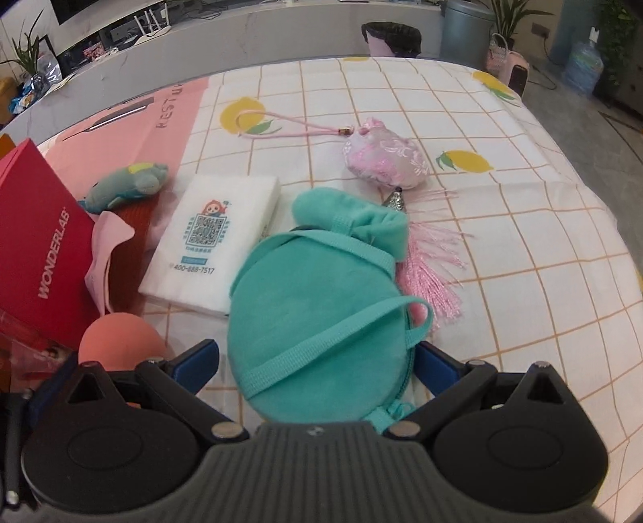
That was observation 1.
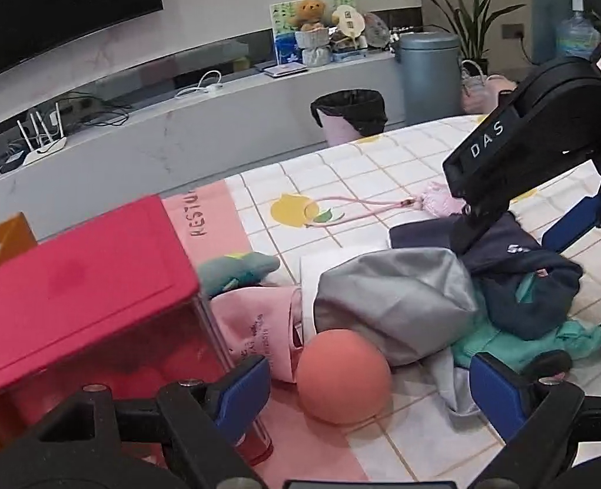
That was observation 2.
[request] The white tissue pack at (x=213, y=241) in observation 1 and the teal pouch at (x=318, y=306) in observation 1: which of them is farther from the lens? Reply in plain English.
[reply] Out of the white tissue pack at (x=213, y=241) in observation 1 and the teal pouch at (x=318, y=306) in observation 1, the one further from the camera is the white tissue pack.
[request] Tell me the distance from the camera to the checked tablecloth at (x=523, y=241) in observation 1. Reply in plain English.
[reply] The estimated depth of the checked tablecloth at (x=523, y=241) in observation 1 from the camera is 17.7 centimeters.
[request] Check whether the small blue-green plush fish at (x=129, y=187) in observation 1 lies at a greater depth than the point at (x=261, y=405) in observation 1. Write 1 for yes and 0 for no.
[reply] 1
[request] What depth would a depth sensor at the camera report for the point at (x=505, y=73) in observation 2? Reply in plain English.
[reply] Measured from the camera, the point at (x=505, y=73) in observation 2 is 217.3 centimeters away.
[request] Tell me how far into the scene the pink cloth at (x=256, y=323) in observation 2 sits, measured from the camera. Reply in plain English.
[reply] The distance between the lens and the pink cloth at (x=256, y=323) in observation 2 is 24.6 centimeters.
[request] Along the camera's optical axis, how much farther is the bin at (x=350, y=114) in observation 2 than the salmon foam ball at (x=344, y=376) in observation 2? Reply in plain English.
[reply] Seen from the camera, the bin at (x=350, y=114) in observation 2 lies further off than the salmon foam ball at (x=344, y=376) in observation 2 by about 116.3 centimeters.
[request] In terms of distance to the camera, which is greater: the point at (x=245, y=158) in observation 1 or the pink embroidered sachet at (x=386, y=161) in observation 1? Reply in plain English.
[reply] Seen from the camera, of the point at (x=245, y=158) in observation 1 and the pink embroidered sachet at (x=386, y=161) in observation 1 the further one is the point at (x=245, y=158) in observation 1.
